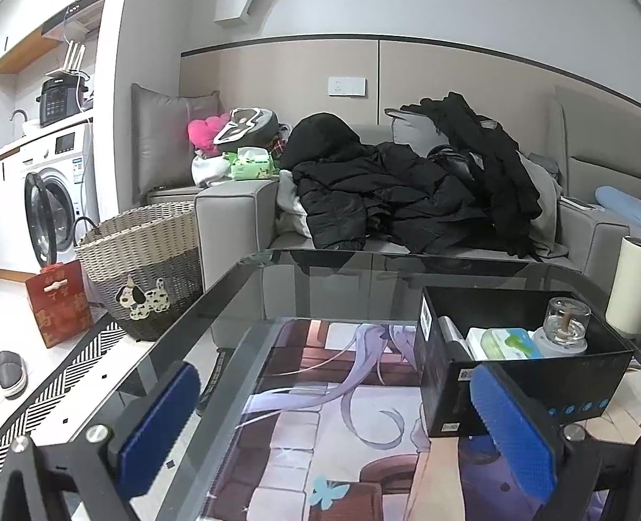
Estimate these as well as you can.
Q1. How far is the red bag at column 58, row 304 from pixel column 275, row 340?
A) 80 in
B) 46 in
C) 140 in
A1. B

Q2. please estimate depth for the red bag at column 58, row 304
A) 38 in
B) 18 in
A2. A

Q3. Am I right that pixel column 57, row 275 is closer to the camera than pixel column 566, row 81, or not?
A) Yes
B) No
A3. A

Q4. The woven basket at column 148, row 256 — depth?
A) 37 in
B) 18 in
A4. A

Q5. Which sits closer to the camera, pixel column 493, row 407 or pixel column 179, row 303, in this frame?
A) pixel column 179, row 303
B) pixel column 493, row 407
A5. B

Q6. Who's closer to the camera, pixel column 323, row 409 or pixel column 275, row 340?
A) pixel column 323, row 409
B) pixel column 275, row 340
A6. A

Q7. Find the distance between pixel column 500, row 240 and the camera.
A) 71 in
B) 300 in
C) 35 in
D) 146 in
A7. C

